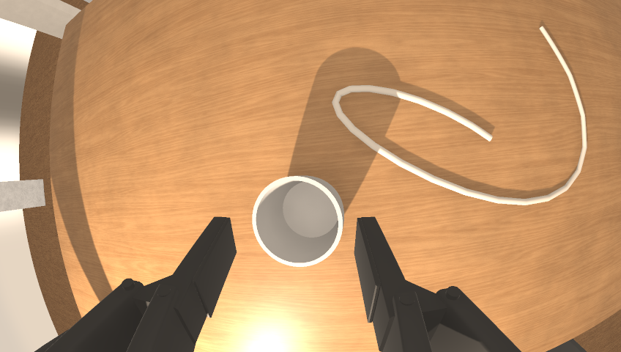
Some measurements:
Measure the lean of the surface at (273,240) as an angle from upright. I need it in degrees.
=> 1
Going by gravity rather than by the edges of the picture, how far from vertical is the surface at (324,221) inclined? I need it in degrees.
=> 90
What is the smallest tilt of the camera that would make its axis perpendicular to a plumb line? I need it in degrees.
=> 79
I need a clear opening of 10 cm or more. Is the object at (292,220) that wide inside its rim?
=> no
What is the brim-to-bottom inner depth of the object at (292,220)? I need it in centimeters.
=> 6
